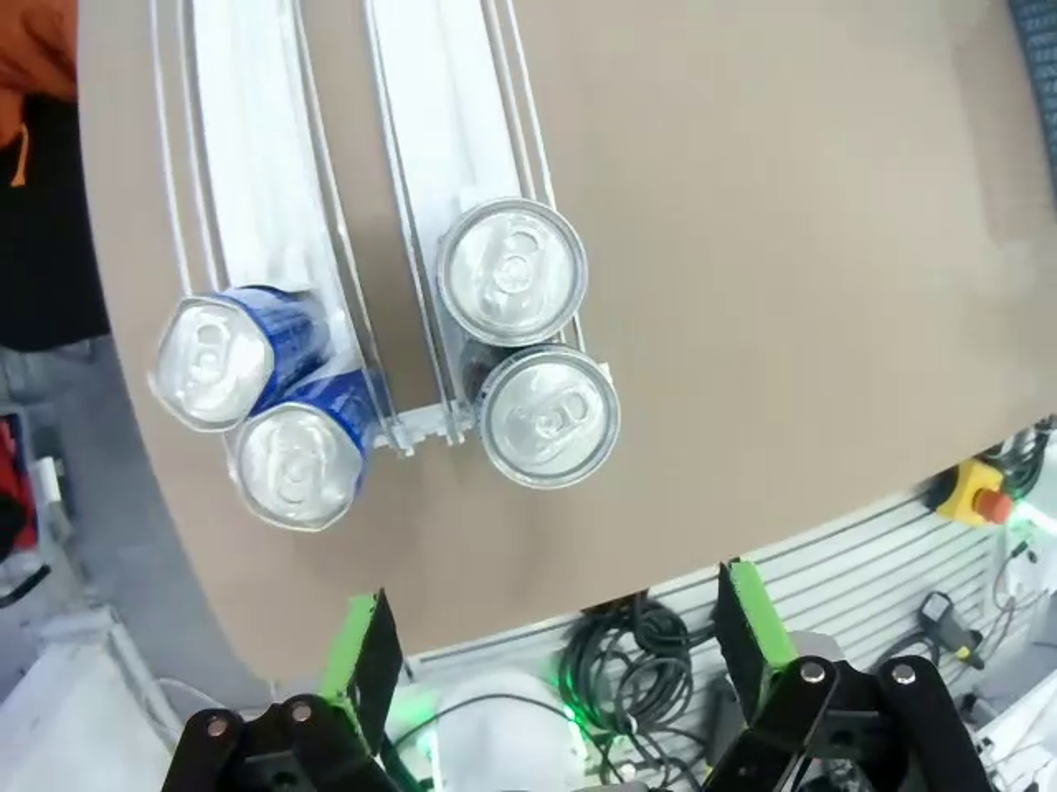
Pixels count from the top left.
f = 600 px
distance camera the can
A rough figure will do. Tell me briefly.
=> 207 millimetres from the camera.
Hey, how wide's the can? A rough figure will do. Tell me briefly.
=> Approximately 54 millimetres.
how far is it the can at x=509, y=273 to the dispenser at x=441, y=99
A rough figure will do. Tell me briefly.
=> My estimate is 181 millimetres.
